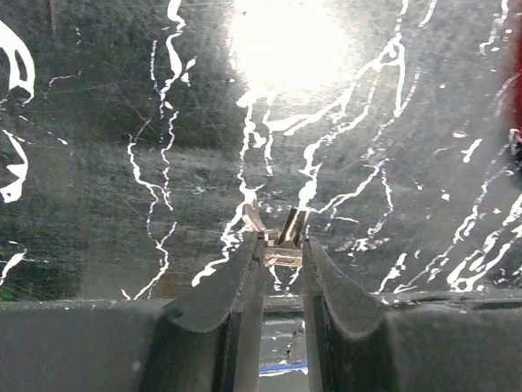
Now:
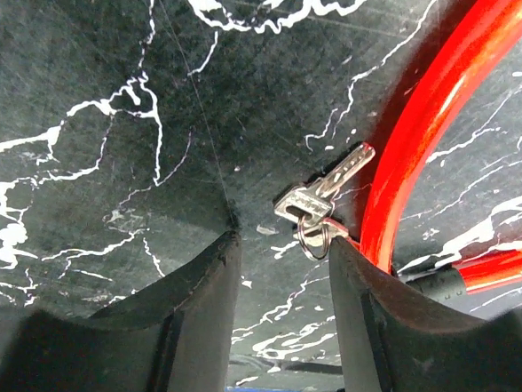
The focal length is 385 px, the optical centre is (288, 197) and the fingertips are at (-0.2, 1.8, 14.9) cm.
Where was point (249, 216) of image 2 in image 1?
[449, 125]
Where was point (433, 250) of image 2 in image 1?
out of view
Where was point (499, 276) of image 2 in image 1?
out of view
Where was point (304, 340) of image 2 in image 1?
[487, 259]
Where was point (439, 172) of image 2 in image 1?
out of view
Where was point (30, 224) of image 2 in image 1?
[320, 178]
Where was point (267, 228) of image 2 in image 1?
[459, 133]
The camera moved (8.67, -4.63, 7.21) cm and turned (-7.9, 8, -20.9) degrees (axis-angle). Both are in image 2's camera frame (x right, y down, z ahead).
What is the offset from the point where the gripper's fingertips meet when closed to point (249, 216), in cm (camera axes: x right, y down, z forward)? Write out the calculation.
In image 1: (449, 125)
Lens distortion: small
Without the rotation = (449, 125) rotated by (7.9, -8, 20.9) degrees = (417, 127)
Disparity in x = 417 - 249 = 168 px
Pixels from centre = 417 - 288 = 129 px
Depth = (focal length * move right - pixels from centre * move ahead) / disparity = (385 * 8.67 - 129 * 7.21) / 168 = (3337.95 - 930.09) / 168 = 2407.86 / 168 = 14.3 cm
Right of the camera = (x - centre x) * depth / focal length = (249 - 288) * 14.3 / 385 = -1.4 cm
Down from the camera = (y - centre y) * depth / focal length = (216 - 197) * 14.3 / 385 = 0.7 cm
From the fingertips = (right, down, depth) - fingertips = (-1.4, 0.7, 14.3) - (-0.2, 1.8, 14.9) = (-1.2, -1.1, -0.6) cm
Would the fingertips close on that exact spot? maybe
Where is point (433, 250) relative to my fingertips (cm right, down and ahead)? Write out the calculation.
In image 1: out of view, so can't triangulate
Depth by eye: about 17.9 cm
Right of the camera = (x - centre x) * depth / focal length = (433 - 288) * 17.9 / 385 = 6.7 cm
Down from the camera = (y - centre y) * depth / focal length = (250 - 197) * 17.9 / 385 = 2.5 cm
From the fingertips = (right, down, depth) - fingertips = (6.7, 2.5, 17.9) - (-0.2, 1.8, 14.9) = (6.9, 0.7, 3.0) cm
Would the fingertips close on that exact spot? no
